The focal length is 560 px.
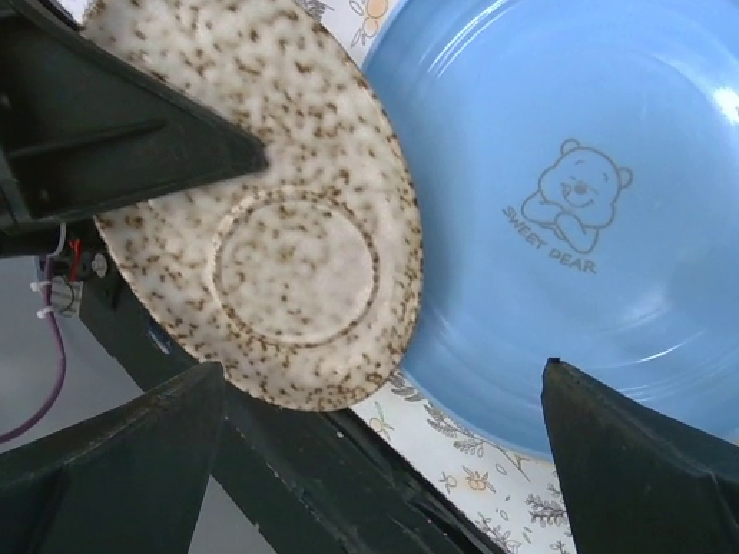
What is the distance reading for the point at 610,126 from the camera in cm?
20.0

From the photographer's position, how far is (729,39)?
17.6cm

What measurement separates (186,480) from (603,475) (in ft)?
0.278

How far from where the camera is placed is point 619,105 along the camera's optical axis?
7.75 inches

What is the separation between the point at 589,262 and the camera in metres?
0.210

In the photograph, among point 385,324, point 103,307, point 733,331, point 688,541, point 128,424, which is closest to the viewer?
point 688,541

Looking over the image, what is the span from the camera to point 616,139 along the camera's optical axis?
0.199 meters

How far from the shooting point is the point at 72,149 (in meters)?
0.191

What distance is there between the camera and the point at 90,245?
48.0cm

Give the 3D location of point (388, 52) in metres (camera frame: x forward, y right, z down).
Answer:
(0.236, 0.008, -0.093)

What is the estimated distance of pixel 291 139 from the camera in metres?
0.211

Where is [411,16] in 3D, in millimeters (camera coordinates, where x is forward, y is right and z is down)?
(228, 17, -104)

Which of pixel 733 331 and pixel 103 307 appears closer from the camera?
pixel 733 331

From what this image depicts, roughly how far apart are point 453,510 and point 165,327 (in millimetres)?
174

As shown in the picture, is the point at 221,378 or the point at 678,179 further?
the point at 678,179

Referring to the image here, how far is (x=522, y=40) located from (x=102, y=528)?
0.210m

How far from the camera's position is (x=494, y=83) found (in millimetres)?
225

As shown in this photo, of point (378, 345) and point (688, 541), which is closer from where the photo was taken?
point (688, 541)

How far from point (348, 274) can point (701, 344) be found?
0.131 metres

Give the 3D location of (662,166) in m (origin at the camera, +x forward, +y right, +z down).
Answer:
(0.190, 0.100, -0.038)

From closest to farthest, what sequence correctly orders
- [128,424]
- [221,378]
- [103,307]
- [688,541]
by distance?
[688,541] < [128,424] < [221,378] < [103,307]

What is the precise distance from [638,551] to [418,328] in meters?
0.170

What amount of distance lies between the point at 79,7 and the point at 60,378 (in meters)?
0.338
